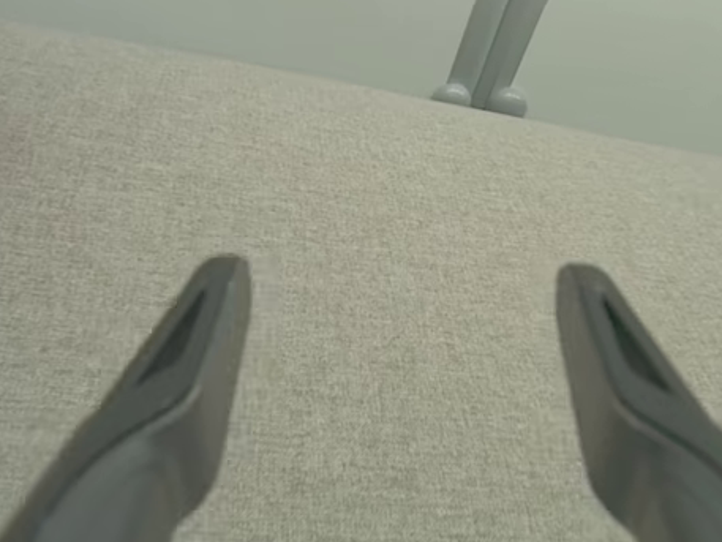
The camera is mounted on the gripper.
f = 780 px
depth to the point at <470, 299> (metres) = 0.262
the point at <389, 285> depth estimate (metres) = 0.258
the point at <515, 158> distance from viewpoint (metres) = 0.355
the point at <365, 184> depth estimate (metres) = 0.302
camera-to-point at <334, 204> distance (metres) = 0.284
